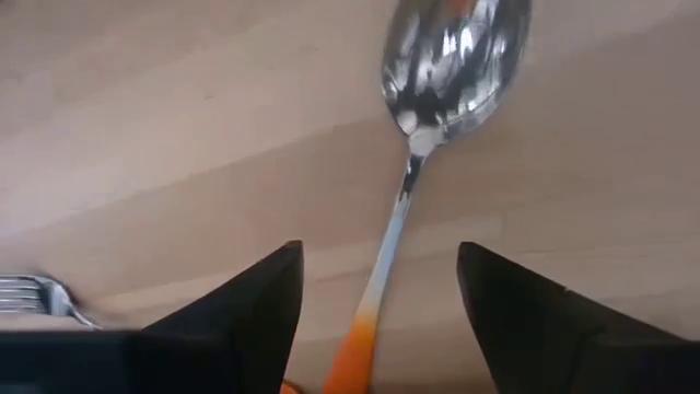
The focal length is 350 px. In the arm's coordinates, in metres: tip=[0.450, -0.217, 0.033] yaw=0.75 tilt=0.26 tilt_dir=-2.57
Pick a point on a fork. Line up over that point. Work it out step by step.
Fork: pixel (33, 293)
Going straight down, the gripper lands at: (399, 215)
Offset right in the image: about -0.215 m
Offset up in the image: about -0.069 m
Image right, in the arm's axes = (cos(yaw), sin(yaw)) = (cos(0.75), sin(0.75)) = (0.732, 0.682)
Image up, in the arm's axes = (-sin(yaw), cos(yaw)) = (-0.682, 0.732)
Move = offset right * image right + offset up * image up = -0.215 * (0.732, 0.682) + (-0.069) * (-0.682, 0.732) = (-0.110, -0.197) m
Target = tip + move = (0.450, -0.217) + (-0.110, -0.197) = (0.340, -0.414) m
Distance to move = sqrt((-0.110)^2 + (-0.197)^2) = 0.226 m
Lined up already (within 0.02 m)? 0.226 >= 0.02, so no
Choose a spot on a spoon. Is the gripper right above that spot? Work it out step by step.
Spoon: pixel (455, 43)
Going straight down, the gripper lands at: (399, 215)
Offset right in the image: about 0.017 m
Offset up in the image: about 0.064 m
Image right, in the arm's axes = (cos(yaw), sin(yaw)) = (cos(0.75), sin(0.75)) = (0.732, 0.682)
Image up, in the arm's axes = (-sin(yaw), cos(yaw)) = (-0.682, 0.732)
Move = offset right * image right + offset up * image up = 0.017 * (0.732, 0.682) + 0.064 * (-0.682, 0.732) = (-0.031, 0.058) m
Target = tip + move = (0.450, -0.217) + (-0.031, 0.058) = (0.419, -0.159) m
Distance to move = sqrt((-0.031)^2 + 0.058^2) = 0.066 m
Lined up (within 0.02 m)? 0.066 >= 0.02, so no
